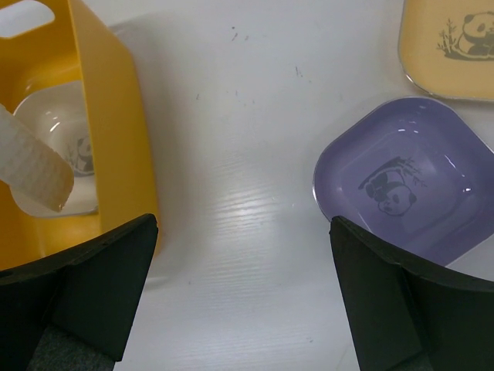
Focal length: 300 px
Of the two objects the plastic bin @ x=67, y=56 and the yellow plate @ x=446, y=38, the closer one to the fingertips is the yellow plate.
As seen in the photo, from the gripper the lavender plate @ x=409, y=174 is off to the right.
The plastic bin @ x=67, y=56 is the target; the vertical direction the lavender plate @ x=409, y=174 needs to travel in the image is up.
